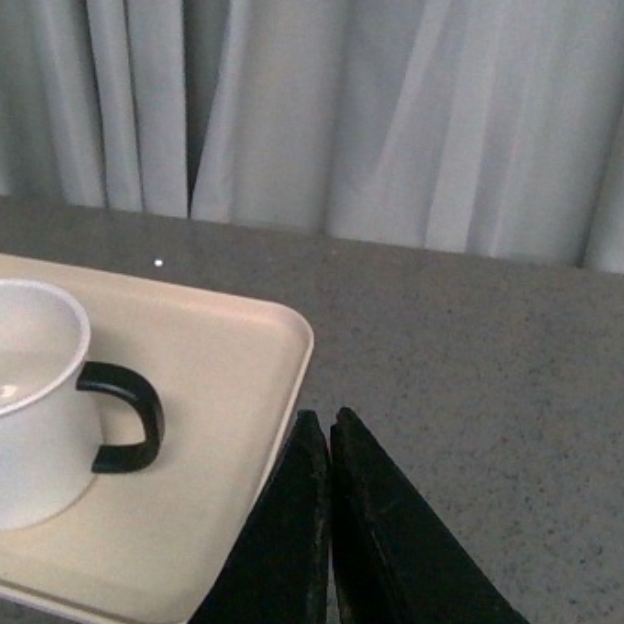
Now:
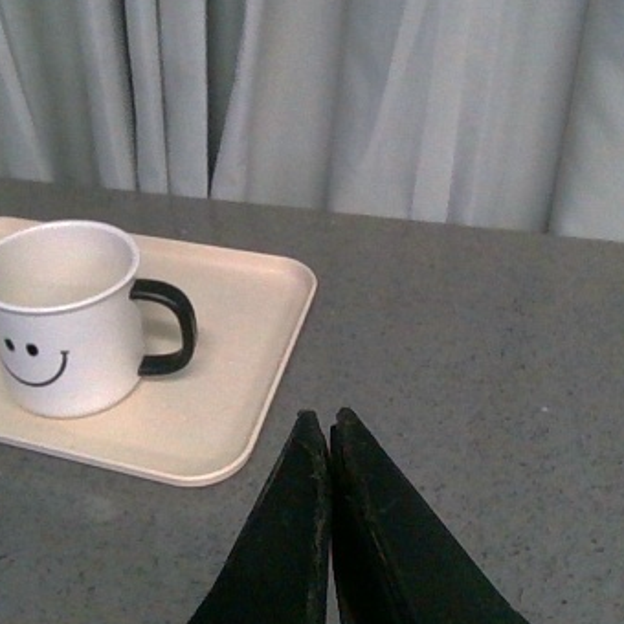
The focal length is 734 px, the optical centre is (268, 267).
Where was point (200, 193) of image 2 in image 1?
[179, 212]
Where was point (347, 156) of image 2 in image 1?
[351, 176]
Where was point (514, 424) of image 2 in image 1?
[561, 540]
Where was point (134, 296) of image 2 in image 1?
[83, 387]
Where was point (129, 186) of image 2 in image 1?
[96, 202]
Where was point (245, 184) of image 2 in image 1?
[230, 202]
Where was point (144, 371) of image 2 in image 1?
[99, 468]
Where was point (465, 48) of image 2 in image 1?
[496, 53]
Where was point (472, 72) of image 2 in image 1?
[504, 81]
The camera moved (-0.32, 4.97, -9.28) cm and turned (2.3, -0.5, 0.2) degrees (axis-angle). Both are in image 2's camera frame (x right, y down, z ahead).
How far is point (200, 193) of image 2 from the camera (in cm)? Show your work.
In image 1: (179, 212)
Lens distortion: small
Corrected for the turn = (179, 212) rotated by (-2.3, 0.5, -0.2) degrees = (186, 242)
Parallax in y = 242 − 193 = 49 px
Pixels from centre = 242 − 267 = -25 px
Depth = (focal length × move down − pixels from centre × move ahead) ÷ parallax = (734 × 4.97 − (-25) × (-9.28)) ÷ 49 = (3647.98 − 232) ÷ 49 = 3415.98 ÷ 49 = 69.7 cm
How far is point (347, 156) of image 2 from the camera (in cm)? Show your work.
In image 1: (351, 176)
Lens distortion: small
Corrected for the turn = (351, 176) rotated by (-2.3, 0.5, -0.2) degrees = (357, 205)
Parallax in y = 205 − 156 = 49 px
Pixels from centre = 205 − 267 = -62 px
Depth = (focal length × move down − pixels from centre × move ahead) ÷ parallax = (734 × 4.97 − (-62) × (-9.28)) ÷ 49 = (3647.98 − 575.36) ÷ 49 = 3072.62 ÷ 49 = 62.7 cm
